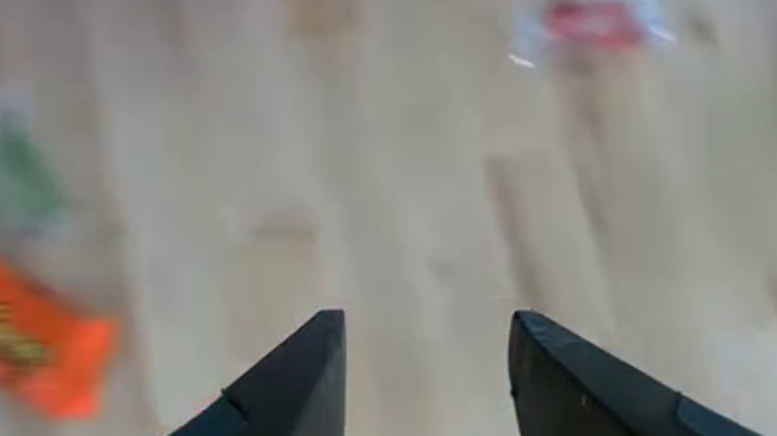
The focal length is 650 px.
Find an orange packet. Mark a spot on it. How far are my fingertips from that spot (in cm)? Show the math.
Where the fingertips would meet: at (447, 352), depth ≈ 10.9 cm
Orange packet: at (33, 345), depth ≈ 28.3 cm
Ahead = object depth - fingertip depth = 28.3 - 10.9 = 17.4 cm
Right of the fingertips ≈ -16.4 cm
Down from the fingertips ≈ 2.7 cm
Straight-line distance = √(ahead² + right² + down²) = √(17.4² + (-16.4)² + 2.7²) = 24.1 cm
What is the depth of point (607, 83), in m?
0.327
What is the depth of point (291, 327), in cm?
30.7
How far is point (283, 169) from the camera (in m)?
0.317
